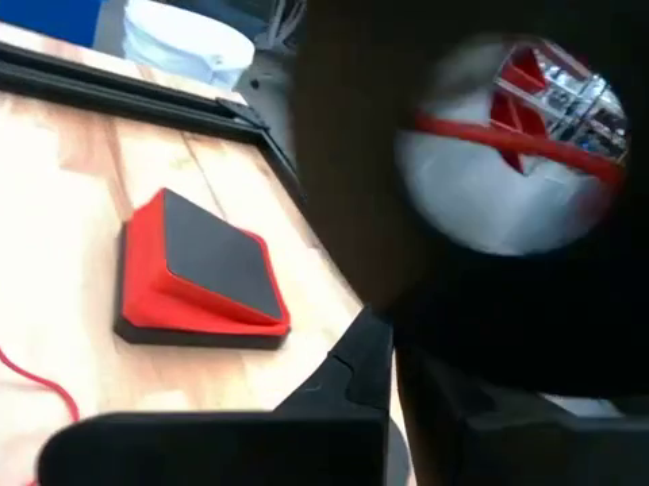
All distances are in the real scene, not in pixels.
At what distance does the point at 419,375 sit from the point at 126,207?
34.4cm

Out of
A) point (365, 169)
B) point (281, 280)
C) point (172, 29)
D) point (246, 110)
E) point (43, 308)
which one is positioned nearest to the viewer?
point (365, 169)

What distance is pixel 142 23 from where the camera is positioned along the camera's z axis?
1.380 meters

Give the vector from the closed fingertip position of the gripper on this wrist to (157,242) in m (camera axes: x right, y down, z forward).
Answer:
(-0.121, -0.019, 0.172)

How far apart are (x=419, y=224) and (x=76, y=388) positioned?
0.234 meters

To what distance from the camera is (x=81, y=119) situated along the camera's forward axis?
0.444 meters

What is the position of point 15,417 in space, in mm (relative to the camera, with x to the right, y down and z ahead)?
(-143, 81, 210)

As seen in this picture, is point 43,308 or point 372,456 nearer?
point 372,456

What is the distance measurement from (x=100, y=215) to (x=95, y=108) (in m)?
0.180

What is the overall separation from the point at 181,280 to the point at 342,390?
0.710ft

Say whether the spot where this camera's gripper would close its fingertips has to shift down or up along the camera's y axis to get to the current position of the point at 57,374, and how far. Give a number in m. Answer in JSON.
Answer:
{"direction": "down", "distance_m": 0.049}

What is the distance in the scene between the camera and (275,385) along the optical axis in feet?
0.943

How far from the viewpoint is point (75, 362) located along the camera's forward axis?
0.244 m

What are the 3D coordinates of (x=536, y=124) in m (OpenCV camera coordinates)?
(1.622, -0.905, 3.247)

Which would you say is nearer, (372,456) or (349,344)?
(372,456)

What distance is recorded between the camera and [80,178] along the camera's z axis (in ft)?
1.219

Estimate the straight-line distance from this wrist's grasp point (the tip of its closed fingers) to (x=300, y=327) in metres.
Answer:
0.243

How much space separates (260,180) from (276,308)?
0.761 ft

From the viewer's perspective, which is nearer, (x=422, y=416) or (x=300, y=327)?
(x=422, y=416)

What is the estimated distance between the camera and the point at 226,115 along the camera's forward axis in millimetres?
580

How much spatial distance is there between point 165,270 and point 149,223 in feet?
0.192

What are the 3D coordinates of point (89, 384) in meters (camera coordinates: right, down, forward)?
(-0.123, 0.075, 0.238)

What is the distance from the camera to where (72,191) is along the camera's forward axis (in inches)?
13.95

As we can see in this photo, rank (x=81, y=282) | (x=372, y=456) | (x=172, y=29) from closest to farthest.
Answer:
(x=372, y=456)
(x=81, y=282)
(x=172, y=29)

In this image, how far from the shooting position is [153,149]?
1.512ft

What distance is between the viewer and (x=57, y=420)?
21.6 cm

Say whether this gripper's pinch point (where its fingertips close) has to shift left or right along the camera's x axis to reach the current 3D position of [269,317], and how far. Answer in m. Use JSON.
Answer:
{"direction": "left", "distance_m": 0.054}
